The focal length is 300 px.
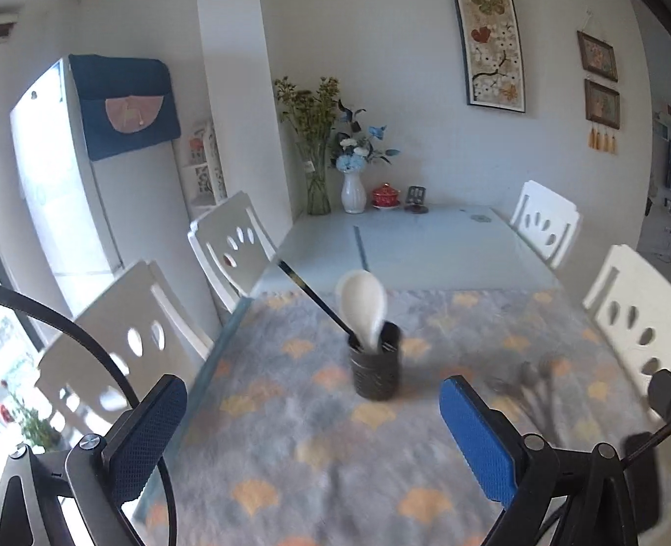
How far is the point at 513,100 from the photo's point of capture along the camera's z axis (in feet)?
2.998

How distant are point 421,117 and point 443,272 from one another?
0.680 metres

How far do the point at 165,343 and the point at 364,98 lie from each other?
1042 mm

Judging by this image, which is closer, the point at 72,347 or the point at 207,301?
the point at 72,347

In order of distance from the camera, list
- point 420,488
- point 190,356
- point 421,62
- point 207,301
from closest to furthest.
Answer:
point 420,488, point 190,356, point 421,62, point 207,301

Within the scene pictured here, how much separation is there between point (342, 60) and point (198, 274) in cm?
118.7

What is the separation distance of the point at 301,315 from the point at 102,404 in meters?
0.409

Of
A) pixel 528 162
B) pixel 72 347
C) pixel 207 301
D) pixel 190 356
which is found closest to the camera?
pixel 72 347

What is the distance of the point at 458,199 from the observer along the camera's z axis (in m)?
1.176

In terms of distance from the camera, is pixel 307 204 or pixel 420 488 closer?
pixel 420 488

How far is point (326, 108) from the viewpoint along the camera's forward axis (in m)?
1.005

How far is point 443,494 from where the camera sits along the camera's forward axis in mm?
260

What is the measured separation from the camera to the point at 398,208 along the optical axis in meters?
1.169

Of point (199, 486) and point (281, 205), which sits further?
point (281, 205)

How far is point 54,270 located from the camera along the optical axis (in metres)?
0.915

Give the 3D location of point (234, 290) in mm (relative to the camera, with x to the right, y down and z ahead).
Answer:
(-267, 46, 769)

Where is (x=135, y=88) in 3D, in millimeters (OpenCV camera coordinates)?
(-738, -725, 807)

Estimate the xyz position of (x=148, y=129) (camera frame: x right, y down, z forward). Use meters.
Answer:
(-0.724, -0.589, 0.936)

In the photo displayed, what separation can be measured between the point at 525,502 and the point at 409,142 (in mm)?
1206

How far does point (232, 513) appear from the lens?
248 millimetres

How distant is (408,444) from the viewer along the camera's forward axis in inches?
12.89

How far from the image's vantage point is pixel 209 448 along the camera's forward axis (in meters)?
0.326

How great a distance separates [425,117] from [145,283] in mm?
1087
